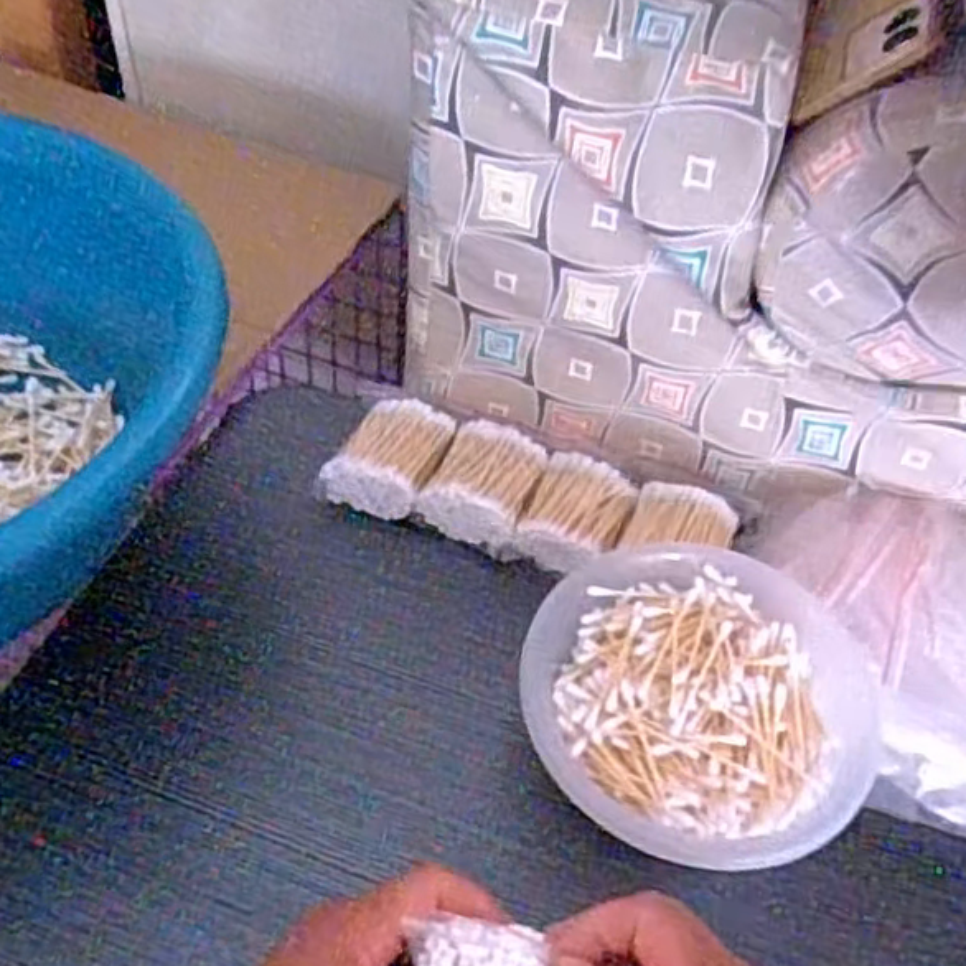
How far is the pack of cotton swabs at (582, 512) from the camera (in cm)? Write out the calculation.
Edge pixels: (601, 461), (548, 570)
Physical size ≈ 7.2 cm
Size in the image = √((601 − 548)² + (570 − 461)²) = 121 px
Focal length ≈ 1000 px
Depth = focal length × physical size / size in the image = 1000 × 7.2 / 121 = 59.5 cm
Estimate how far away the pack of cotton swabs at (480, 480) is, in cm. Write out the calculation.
Edge pixels: (507, 426), (459, 541)
Physical size ≈ 7.6 cm
Size in the image = √((507 − 459)² + (541 − 426)²) = 125 px
Depth = focal length × physical size / size in the image = 1000 × 7.6 / 125 = 60.8 cm
